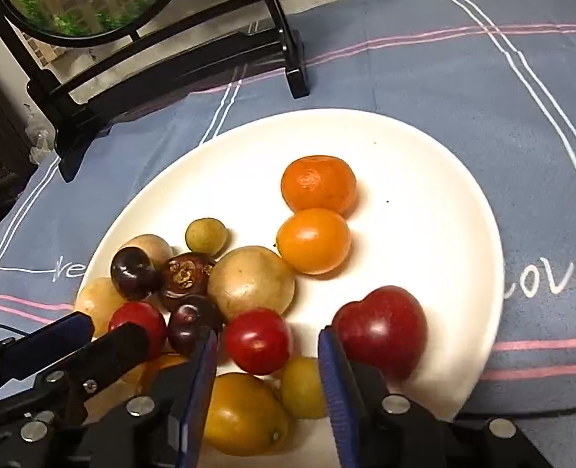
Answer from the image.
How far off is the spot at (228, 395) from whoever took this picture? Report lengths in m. 0.136 m.
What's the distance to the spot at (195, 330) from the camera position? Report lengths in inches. 6.3 in.
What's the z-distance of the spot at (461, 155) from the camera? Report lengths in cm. 21.9 cm.
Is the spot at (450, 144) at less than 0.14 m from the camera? No.
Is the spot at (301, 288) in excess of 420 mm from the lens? No.
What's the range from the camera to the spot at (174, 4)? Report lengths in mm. 895 mm.
